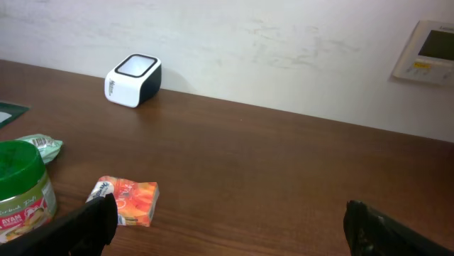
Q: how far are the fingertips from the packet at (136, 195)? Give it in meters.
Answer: 0.215 meters
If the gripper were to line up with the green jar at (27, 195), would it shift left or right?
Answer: left
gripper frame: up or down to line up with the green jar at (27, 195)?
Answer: down
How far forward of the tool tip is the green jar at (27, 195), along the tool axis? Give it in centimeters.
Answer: 9.6 centimeters
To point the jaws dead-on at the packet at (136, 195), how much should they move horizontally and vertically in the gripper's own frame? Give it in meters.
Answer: 0.107 meters left, 0.118 meters down
